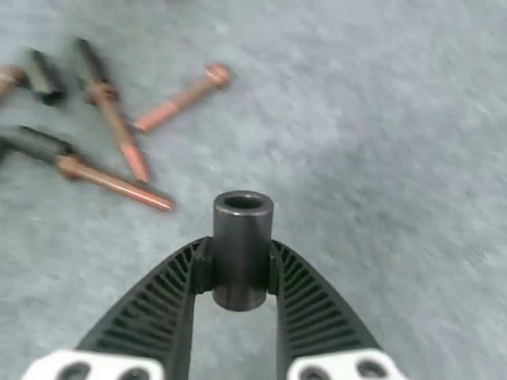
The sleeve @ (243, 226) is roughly 2 cm across.
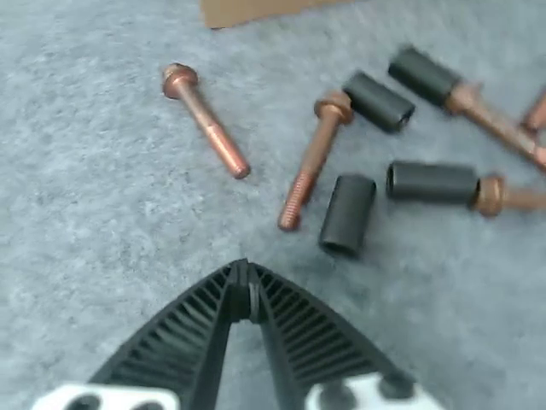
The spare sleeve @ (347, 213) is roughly 2 cm across.
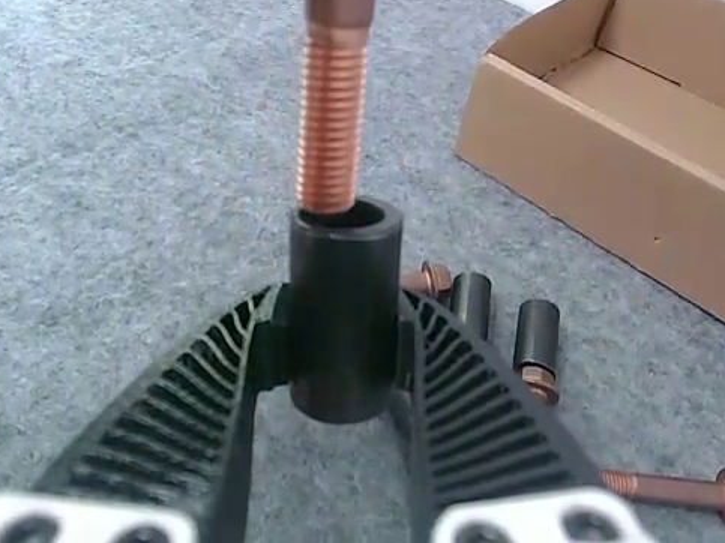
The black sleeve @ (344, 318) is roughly 2 cm across.
